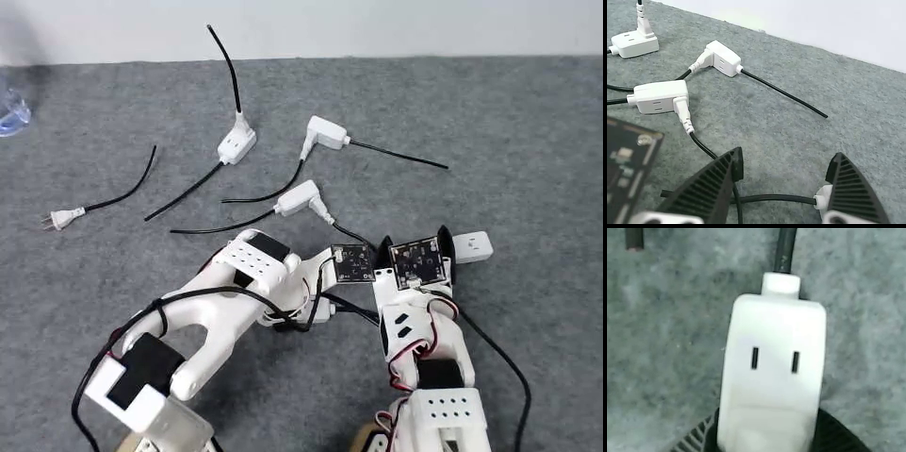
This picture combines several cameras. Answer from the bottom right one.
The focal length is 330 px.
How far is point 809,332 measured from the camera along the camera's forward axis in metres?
0.11

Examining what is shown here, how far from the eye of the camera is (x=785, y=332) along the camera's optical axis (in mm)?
113

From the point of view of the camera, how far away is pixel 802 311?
11.3cm

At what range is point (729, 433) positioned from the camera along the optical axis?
0.341ft

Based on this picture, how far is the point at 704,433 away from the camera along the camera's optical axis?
0.348 feet

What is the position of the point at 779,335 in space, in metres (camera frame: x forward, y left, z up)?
(0.113, -0.008, 0.001)

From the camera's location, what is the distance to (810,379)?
0.11 metres

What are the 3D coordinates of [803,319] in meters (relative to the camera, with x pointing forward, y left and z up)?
(0.113, -0.016, 0.007)

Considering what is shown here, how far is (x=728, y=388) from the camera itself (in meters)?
0.10

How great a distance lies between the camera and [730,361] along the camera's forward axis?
0.11 meters

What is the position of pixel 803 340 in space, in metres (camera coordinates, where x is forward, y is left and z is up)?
(0.113, -0.016, 0.000)

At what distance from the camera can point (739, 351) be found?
4.37 inches
